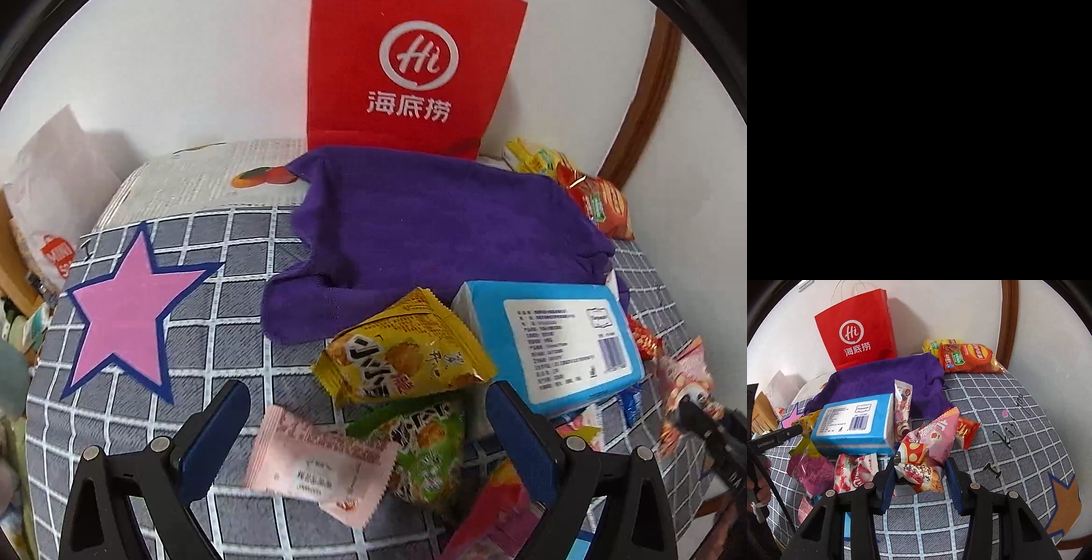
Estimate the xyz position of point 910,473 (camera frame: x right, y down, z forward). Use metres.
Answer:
(-0.009, 0.036, 0.095)

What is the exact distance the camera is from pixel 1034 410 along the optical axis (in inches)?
9.53

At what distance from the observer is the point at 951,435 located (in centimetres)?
11.8

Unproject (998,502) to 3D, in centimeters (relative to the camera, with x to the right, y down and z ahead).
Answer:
(4.6, 4.6, 6.1)

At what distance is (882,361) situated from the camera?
0.36m

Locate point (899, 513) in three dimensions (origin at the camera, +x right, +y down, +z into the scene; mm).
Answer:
(-30, 117, 147)

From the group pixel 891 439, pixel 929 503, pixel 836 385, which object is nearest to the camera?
pixel 929 503

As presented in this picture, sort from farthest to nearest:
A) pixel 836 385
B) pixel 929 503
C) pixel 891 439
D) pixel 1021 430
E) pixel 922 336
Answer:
pixel 922 336 > pixel 836 385 > pixel 1021 430 > pixel 891 439 > pixel 929 503

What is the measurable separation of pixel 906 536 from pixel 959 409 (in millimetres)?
237

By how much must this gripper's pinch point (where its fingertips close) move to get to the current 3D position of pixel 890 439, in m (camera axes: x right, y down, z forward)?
(-0.046, -0.017, 0.056)

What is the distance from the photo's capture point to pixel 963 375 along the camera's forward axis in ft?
1.08

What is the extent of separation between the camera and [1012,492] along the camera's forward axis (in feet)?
0.20

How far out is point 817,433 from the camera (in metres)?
0.18

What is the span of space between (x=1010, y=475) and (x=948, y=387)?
0.760 feet

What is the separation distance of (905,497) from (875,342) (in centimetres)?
40.9

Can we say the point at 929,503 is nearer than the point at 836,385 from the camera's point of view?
Yes

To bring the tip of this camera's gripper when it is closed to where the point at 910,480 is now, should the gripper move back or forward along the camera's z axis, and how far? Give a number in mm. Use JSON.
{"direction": "back", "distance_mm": 33}

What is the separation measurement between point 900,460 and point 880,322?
38.1 cm

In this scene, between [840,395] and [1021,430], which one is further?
[840,395]

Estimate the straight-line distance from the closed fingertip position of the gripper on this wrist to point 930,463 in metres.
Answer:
0.03

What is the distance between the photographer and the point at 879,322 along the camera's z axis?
0.906 ft

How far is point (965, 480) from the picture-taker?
0.08 metres

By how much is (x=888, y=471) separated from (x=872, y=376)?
34.7cm

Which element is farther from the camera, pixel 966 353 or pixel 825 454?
pixel 966 353

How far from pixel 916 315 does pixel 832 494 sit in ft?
1.77

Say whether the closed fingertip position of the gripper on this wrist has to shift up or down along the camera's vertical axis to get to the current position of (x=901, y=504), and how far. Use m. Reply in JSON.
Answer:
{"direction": "down", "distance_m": 0.070}

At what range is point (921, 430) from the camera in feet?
0.40
